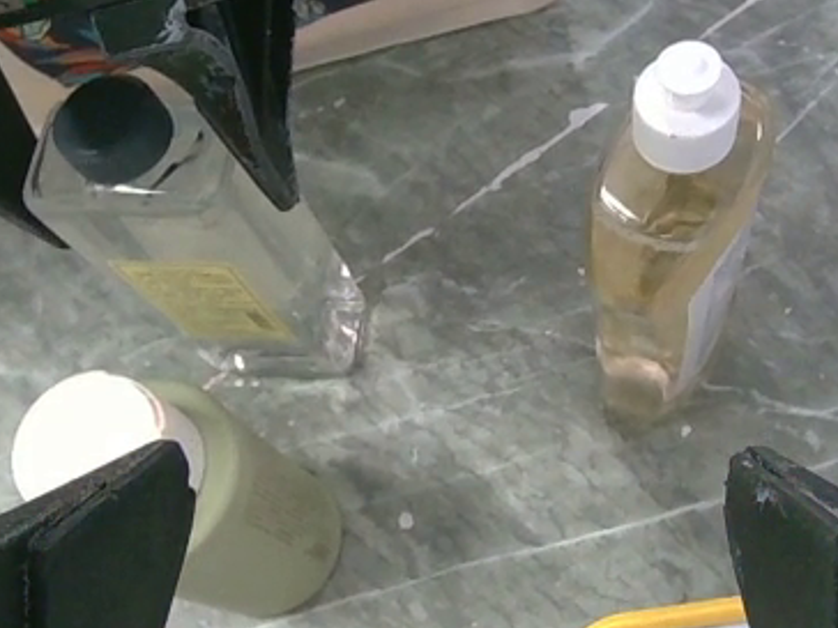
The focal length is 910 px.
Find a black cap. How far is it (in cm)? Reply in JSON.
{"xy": [113, 123], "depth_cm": 29.1}
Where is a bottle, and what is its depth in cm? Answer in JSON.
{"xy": [687, 169], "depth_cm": 26.5}
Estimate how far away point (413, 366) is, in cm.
43.5
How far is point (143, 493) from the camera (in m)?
0.126
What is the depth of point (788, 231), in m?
0.433
